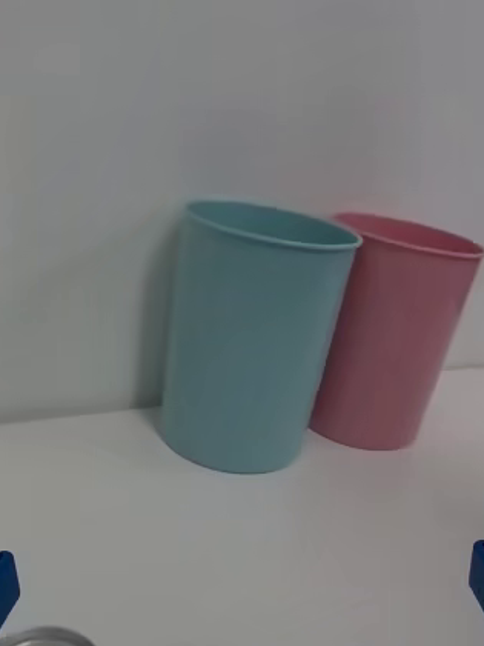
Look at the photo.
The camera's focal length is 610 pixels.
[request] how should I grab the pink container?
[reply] Pinch its rim gently on the side away from the neighboring container so you don't knock that one over.
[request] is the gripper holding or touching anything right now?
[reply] No, the gripper doesn't appear to be holding or touching anything.
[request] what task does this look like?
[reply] It's not certain, but it could be sorting or placing items into the two open containers.
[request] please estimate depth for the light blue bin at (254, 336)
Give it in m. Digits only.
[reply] 0.516
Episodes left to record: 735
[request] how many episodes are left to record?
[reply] 735 episodes
